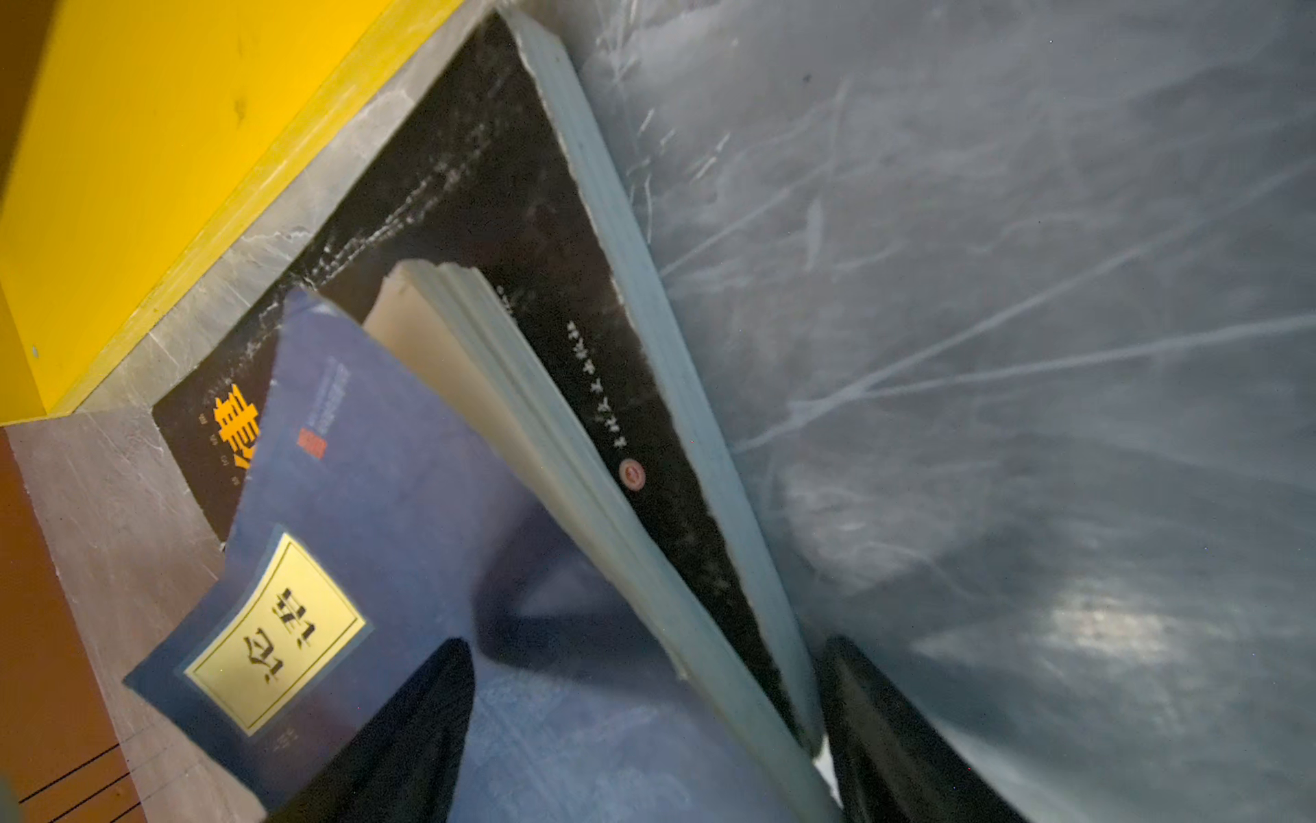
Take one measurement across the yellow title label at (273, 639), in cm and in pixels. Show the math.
Physical size ≈ 2.3 cm
Endpoints: (242, 608), (312, 678)
Size in pixels = √((312 − 242)² + (678 − 608)²) = 99 px
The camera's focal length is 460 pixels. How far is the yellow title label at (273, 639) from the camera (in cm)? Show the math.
Depth = focal length × physical size / size in pixels = 460 × 2.3 / 99 = 10.7 cm
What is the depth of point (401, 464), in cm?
7.9
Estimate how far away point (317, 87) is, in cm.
12.5
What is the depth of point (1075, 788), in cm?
7.9
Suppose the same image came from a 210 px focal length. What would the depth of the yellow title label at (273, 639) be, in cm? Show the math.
Depth = focal length × physical size / size in pixels = 210 × 2.3 / 99 = 4.9 cm
